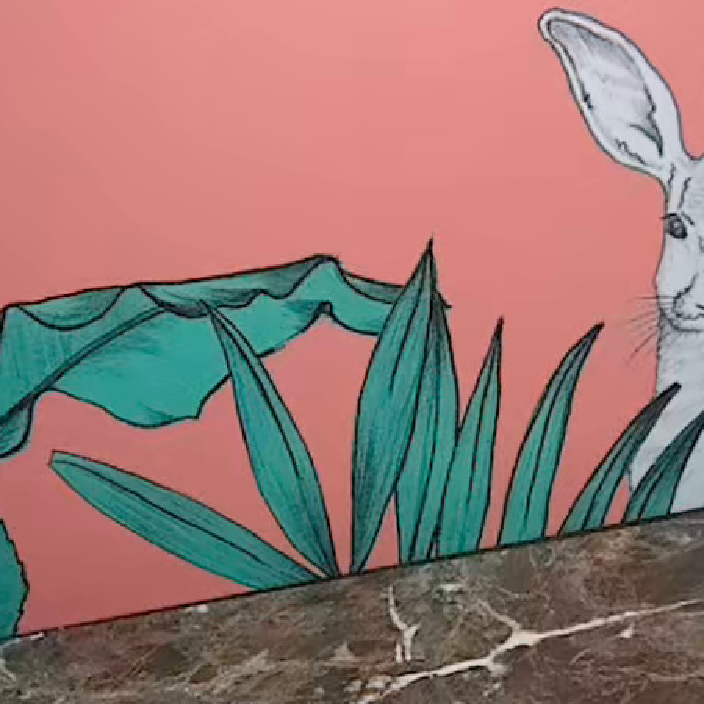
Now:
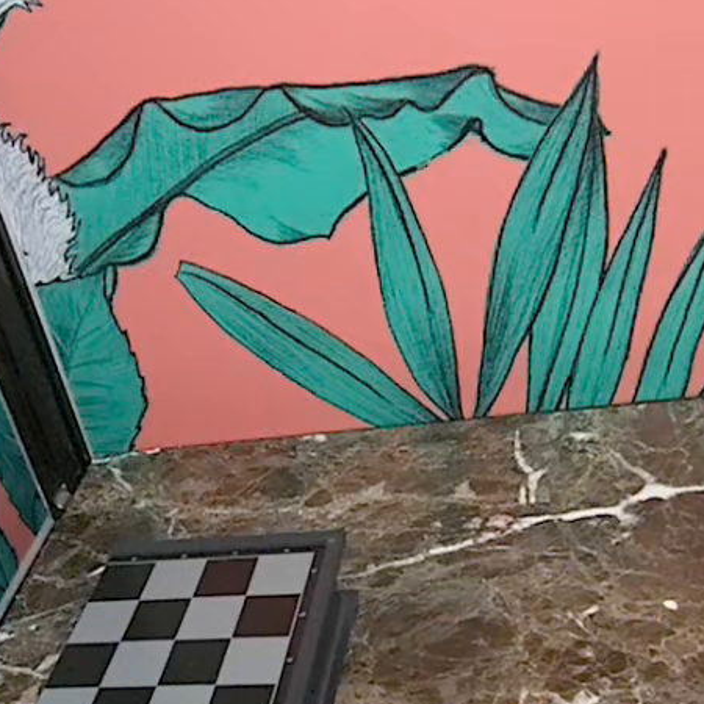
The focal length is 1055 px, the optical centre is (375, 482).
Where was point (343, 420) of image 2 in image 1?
[223, 586]
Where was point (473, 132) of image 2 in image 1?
[324, 314]
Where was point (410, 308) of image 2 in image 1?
[280, 477]
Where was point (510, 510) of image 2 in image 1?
[388, 670]
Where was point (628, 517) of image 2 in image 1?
[497, 667]
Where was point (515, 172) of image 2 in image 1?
[367, 347]
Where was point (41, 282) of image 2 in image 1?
out of view
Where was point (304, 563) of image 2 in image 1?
out of view
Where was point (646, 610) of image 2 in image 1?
out of view
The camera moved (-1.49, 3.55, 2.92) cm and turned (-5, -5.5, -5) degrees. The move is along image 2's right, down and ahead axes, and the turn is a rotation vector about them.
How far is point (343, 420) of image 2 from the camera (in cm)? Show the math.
Same point in image 1: (223, 586)
Lens distortion: small, but non-square pixels can throw off triangulation
Depth ≈ 70.8 cm
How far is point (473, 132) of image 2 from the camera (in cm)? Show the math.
Same point in image 1: (324, 314)
Lens distortion: small, but non-square pixels can throw off triangulation
Depth ≈ 60.0 cm
